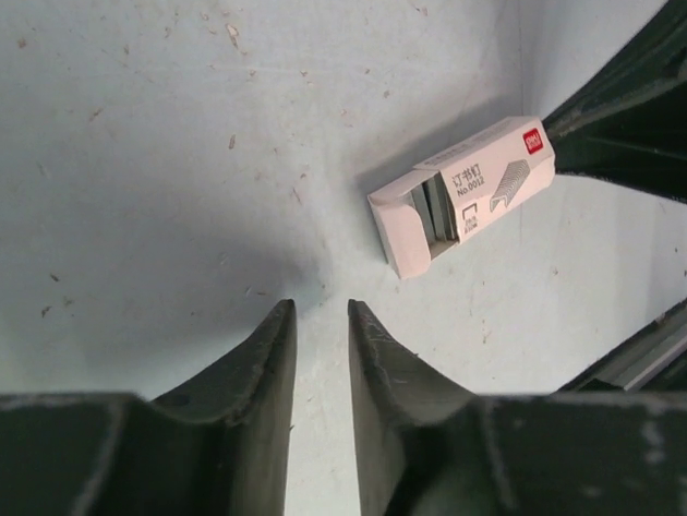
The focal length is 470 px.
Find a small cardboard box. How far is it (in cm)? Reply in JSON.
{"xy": [484, 175], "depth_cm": 16.7}
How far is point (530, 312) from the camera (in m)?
0.23
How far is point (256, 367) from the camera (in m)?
0.09
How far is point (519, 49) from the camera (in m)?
0.20
